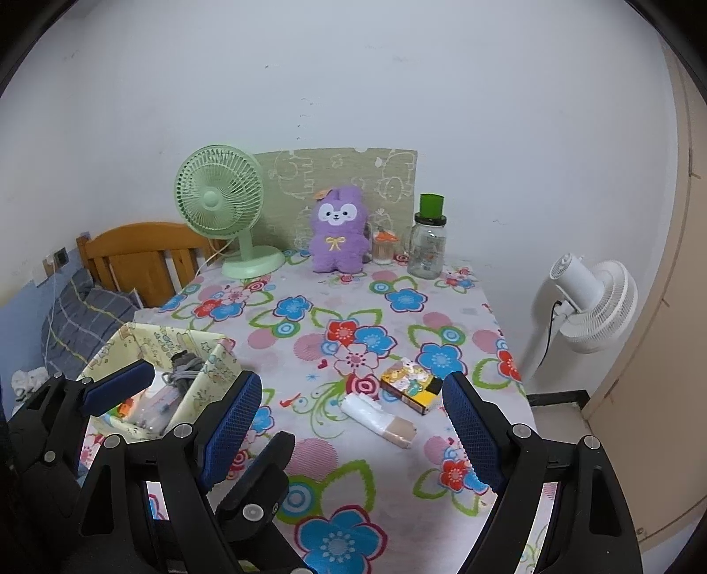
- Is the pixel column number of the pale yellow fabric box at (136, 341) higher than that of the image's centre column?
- no
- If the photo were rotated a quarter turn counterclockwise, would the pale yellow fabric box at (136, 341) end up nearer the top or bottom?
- bottom
